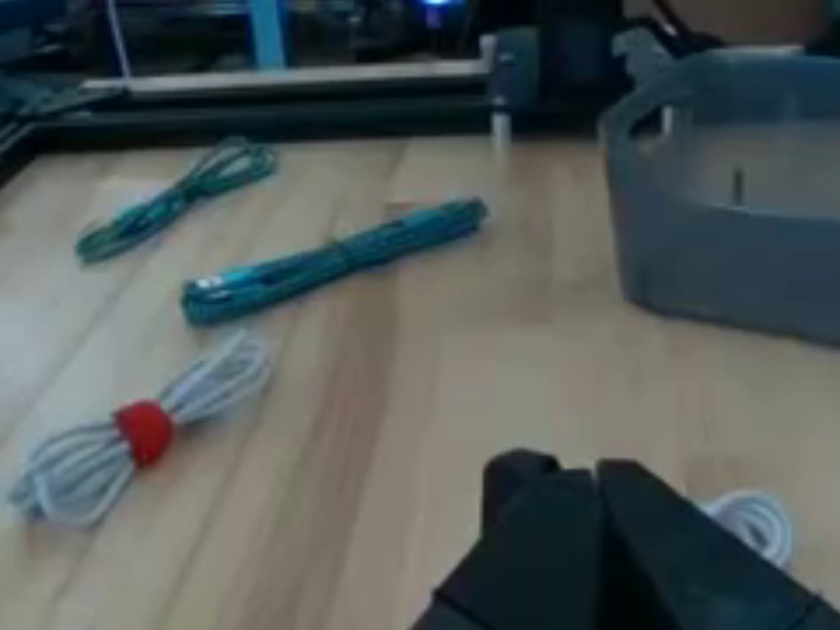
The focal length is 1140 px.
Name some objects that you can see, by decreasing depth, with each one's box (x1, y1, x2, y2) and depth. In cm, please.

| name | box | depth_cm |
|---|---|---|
| teal cable | [77, 136, 276, 266] | 71.0 |
| teal cable | [182, 200, 486, 326] | 52.7 |
| white cable | [7, 329, 273, 528] | 40.0 |

